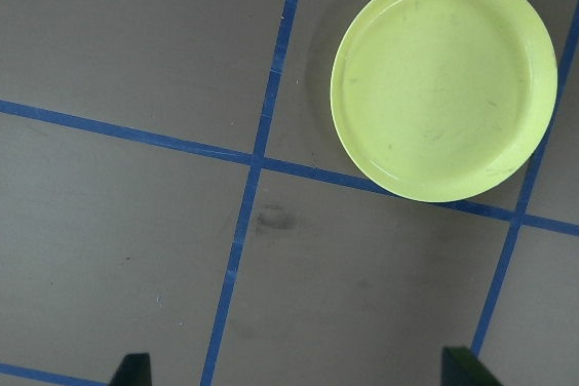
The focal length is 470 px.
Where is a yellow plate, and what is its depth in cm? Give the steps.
Position in the image: (445, 75)
Edges: (331, 85), (555, 85)
Size in the image = 555 − 331 = 224 px
Actual size ≈ 18.4 cm
Distance from the camera = focal length × actual size / size in the image = 470 × 18.4 / 224 = 38.6 cm
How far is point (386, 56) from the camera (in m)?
0.393
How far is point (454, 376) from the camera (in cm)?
13.5
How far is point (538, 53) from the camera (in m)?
0.385
